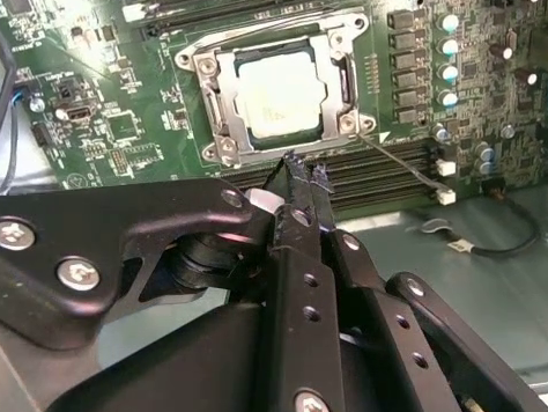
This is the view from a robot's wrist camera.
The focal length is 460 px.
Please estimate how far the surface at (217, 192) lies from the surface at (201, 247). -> Roughly 1.4 centimeters.
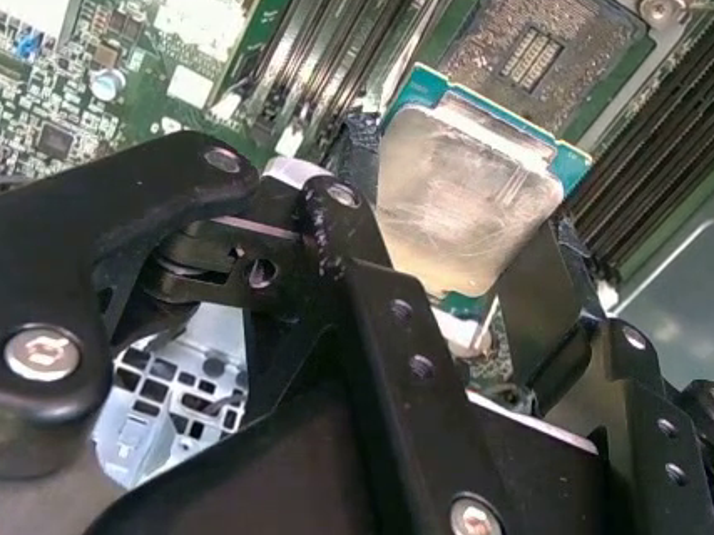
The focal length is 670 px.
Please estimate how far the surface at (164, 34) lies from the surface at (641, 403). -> Roughly 19.1 centimeters.
